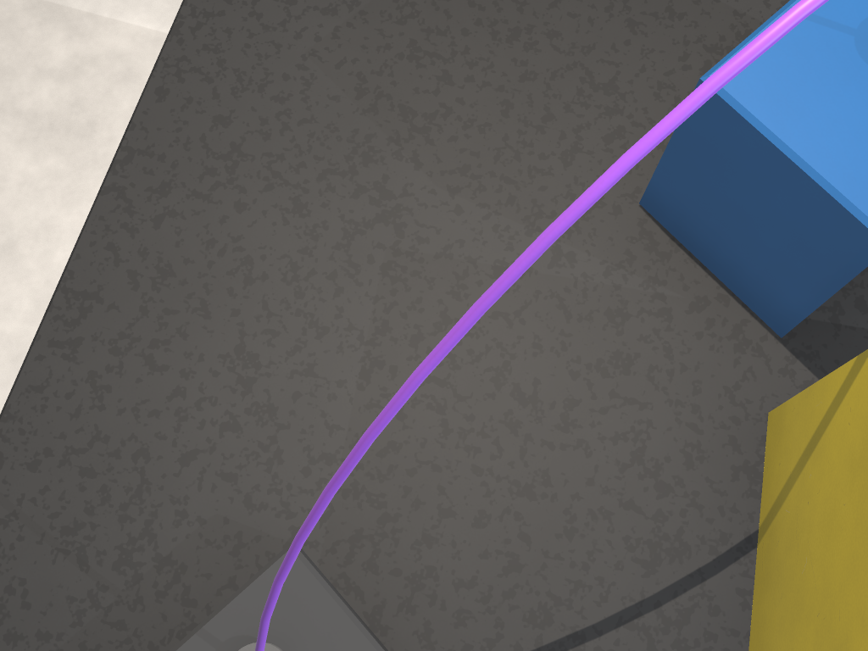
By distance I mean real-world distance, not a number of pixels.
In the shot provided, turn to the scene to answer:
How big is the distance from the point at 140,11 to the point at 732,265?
98.8cm

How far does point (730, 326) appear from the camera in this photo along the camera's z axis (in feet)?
1.447

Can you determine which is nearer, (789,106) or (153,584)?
(789,106)

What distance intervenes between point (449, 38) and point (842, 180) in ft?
0.717

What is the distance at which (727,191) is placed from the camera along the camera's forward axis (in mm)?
390

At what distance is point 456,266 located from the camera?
1.474 ft

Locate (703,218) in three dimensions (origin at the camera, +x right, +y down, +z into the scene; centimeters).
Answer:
(11.5, -4.6, 41.9)

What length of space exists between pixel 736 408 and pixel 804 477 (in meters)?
0.064

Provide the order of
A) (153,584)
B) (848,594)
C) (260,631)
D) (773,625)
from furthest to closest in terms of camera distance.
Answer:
1. (153,584)
2. (773,625)
3. (260,631)
4. (848,594)

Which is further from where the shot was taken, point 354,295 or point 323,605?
point 354,295

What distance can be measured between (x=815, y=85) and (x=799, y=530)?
6.43 inches

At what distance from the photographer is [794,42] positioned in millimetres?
355

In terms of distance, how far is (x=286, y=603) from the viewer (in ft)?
1.246

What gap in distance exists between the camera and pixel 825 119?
13.60 inches

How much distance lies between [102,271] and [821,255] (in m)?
0.309

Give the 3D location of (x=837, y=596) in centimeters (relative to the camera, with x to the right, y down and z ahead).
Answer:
(13.2, 8.9, 32.0)

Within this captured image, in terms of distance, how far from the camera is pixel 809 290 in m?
0.391

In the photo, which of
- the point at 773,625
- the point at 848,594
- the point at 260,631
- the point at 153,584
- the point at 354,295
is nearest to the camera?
the point at 848,594

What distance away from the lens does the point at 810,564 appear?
0.348 m

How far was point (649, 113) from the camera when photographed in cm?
47.3

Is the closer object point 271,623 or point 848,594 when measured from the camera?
point 848,594

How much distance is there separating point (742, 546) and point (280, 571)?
21.1 cm

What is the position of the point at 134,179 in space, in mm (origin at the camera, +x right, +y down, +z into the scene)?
(-142, -69, 462)
